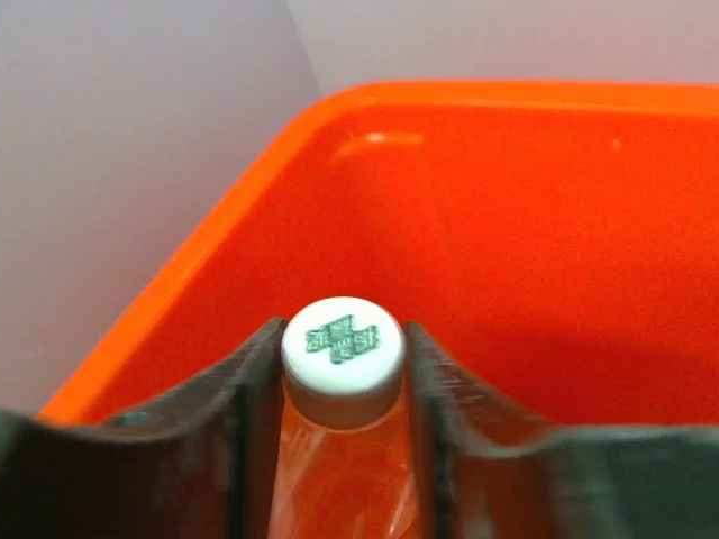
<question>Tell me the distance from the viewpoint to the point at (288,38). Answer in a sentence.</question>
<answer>It's about 14.6 inches away.</answer>
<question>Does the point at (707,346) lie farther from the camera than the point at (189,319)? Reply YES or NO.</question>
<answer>YES</answer>
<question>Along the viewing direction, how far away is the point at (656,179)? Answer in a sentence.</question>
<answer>That's 7.7 inches.</answer>
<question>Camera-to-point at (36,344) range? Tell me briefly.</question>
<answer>10.3 inches from the camera.</answer>
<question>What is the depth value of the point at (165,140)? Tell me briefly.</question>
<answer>Roughly 11.9 inches.</answer>
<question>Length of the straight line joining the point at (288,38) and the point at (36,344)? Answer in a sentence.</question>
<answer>I get 10.6 inches.</answer>
